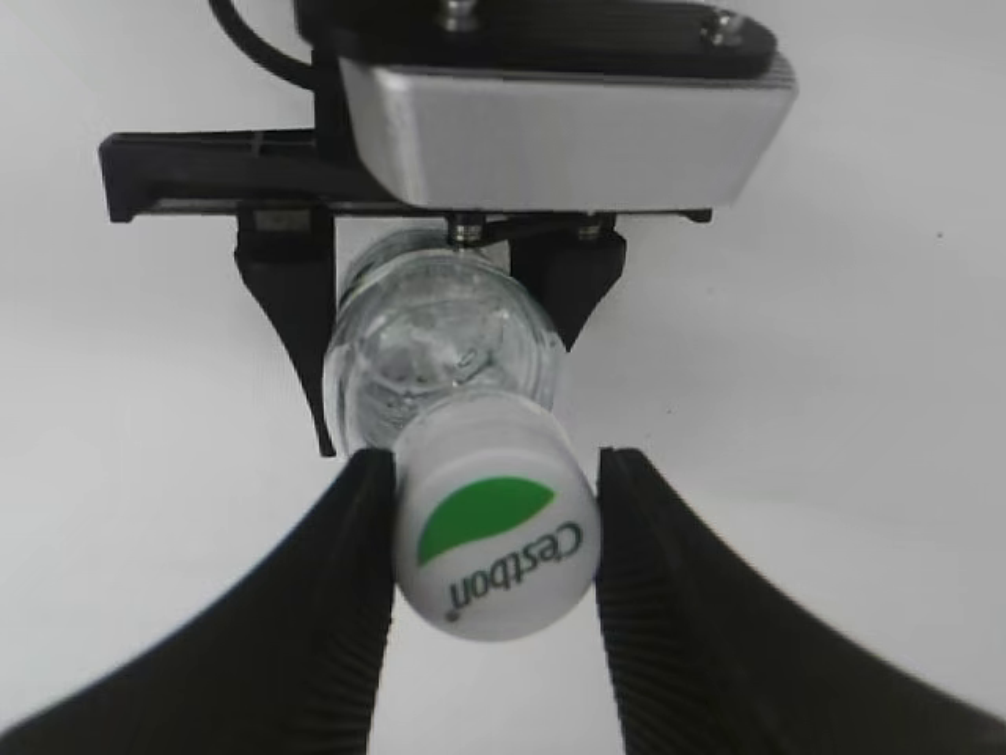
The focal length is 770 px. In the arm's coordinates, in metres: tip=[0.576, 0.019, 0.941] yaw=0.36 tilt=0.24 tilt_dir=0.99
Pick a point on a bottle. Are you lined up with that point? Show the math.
Bottle: pixel (442, 362)
Spot straight below the gripper: (499, 510)
Gap right in the picture ≈ -0.001 m
Gap up in the picture ≈ 0.008 m
Picture right, in the arm's axes = (cos(yaw), sin(yaw)) = (cos(0.36), sin(0.36)) = (0.936, 0.352)
Picture up, in the arm's axes = (-sin(yaw), cos(yaw)) = (-0.352, 0.936)
Move = gap right · picture right + gap up · picture up = -0.001 · (0.936, 0.352) + 0.008 · (-0.352, 0.936) = (-0.004, 0.007) m
Target = tip + move = (0.576, 0.019) + (-0.004, 0.007) = (0.572, 0.026) m
Distance to move = √((-0.004)² + 0.007²) = 0.008 m
Lined up (within 0.02 m)? 0.008 < 0.02, so yes
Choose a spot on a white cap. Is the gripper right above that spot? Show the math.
White cap: pixel (497, 527)
Spot straight below the gripper: (499, 510)
Gap right in the picture ≈ -0.002 m
Gap up in the picture ≈ 0.003 m
Picture right, in the arm's axes = (cos(yaw), sin(yaw)) = (cos(0.36), sin(0.36)) = (0.936, 0.352)
Picture up, in the arm's axes = (-sin(yaw), cos(yaw)) = (-0.352, 0.936)
Move = gap right · picture right + gap up · picture up = -0.002 · (0.936, 0.352) + 0.003 · (-0.352, 0.936) = (-0.003, 0.002) m
Target = tip + move = (0.576, 0.019) + (-0.003, 0.002) = (0.573, 0.021) m
Distance to move = √((-0.003)² + 0.002²) = 0.004 m
Lined up (within 0.02 m)? 0.004 < 0.02, so yes
